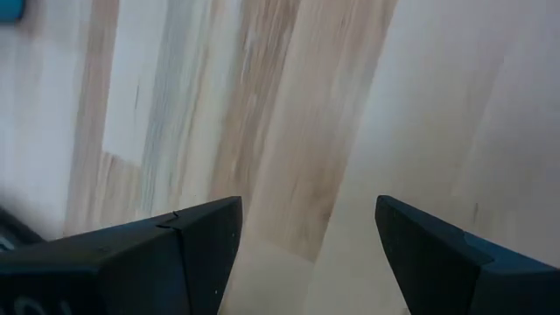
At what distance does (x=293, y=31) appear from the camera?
0.448 ft

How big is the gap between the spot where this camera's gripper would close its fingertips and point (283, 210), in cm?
4.0

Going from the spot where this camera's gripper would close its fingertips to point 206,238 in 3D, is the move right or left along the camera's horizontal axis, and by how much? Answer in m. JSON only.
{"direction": "left", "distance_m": 0.030}

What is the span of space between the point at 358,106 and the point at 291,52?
0.04 meters

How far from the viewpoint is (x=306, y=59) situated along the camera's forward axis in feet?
0.44

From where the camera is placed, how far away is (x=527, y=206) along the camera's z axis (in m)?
0.10

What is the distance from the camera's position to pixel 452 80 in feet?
0.36

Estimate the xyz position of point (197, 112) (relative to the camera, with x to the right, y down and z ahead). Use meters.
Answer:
(-0.050, -0.028, 0.166)

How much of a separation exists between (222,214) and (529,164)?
0.364 ft

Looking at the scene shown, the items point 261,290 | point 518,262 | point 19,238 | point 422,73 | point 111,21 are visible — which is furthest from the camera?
point 19,238

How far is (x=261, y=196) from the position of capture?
0.15 meters

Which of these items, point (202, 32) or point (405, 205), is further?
point (202, 32)

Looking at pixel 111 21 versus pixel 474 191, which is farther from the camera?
pixel 111 21

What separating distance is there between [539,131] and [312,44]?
9.5 centimetres

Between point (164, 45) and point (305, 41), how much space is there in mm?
92

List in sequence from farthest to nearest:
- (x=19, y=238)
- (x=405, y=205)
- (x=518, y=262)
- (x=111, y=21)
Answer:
1. (x=19, y=238)
2. (x=111, y=21)
3. (x=405, y=205)
4. (x=518, y=262)

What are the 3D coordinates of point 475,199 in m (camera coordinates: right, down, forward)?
(0.076, 0.016, 0.111)

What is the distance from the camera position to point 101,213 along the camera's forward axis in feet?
0.70

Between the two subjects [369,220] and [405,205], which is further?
[369,220]

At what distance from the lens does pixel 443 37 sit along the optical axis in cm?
11.0

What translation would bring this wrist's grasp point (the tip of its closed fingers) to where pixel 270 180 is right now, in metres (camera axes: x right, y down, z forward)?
(-0.016, -0.009, 0.039)

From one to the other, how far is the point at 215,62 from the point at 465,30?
118mm

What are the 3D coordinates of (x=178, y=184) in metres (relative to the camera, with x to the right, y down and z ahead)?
(-0.065, 0.015, 0.177)

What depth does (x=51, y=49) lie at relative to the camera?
224 millimetres

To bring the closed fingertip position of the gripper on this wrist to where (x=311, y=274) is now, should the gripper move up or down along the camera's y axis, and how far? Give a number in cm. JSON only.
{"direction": "down", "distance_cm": 3.9}

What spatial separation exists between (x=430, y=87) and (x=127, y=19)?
188mm

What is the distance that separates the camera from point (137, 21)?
180 mm
